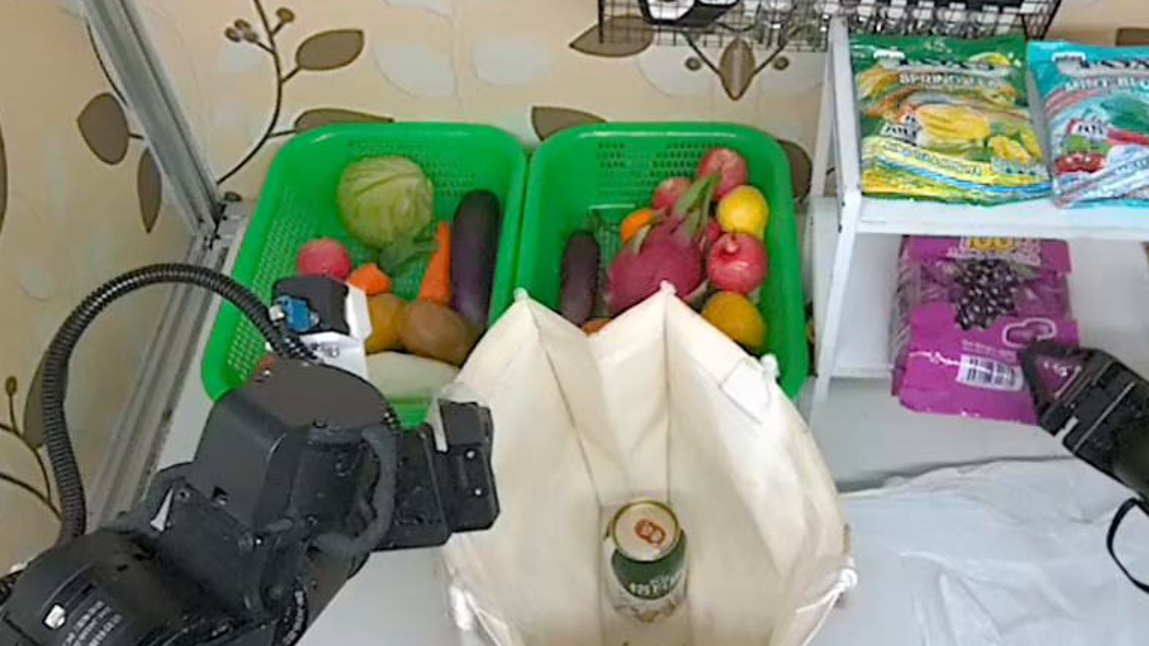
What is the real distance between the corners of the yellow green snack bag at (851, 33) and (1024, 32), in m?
0.131
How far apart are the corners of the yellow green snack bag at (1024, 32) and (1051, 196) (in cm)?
15.5
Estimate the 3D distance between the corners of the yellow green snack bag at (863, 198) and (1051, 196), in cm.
13.0
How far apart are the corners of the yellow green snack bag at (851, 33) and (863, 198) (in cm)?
15.9
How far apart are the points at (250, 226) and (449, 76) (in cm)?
24.8
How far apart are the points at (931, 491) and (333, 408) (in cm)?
61.4
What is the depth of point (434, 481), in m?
0.559
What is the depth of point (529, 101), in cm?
115.5
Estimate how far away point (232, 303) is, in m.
0.541
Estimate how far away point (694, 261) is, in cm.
108.2
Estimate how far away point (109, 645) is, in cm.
39.8
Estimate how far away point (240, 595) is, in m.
0.439
